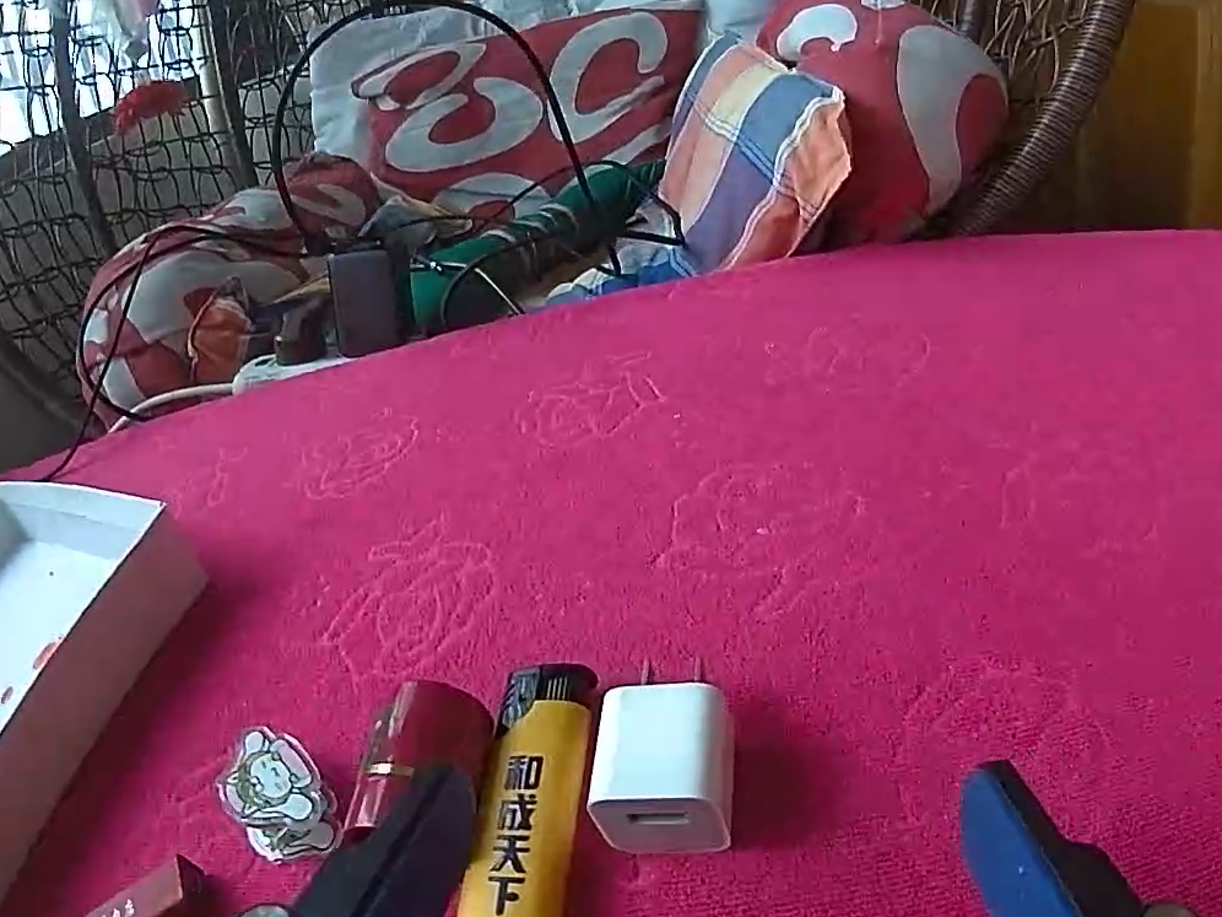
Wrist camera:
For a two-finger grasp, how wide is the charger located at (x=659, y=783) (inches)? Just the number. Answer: 1.1
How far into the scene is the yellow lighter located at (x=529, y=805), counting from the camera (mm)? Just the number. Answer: 156
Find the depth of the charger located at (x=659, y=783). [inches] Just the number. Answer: 5.6
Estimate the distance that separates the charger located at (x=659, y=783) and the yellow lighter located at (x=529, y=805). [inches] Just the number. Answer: 1.4
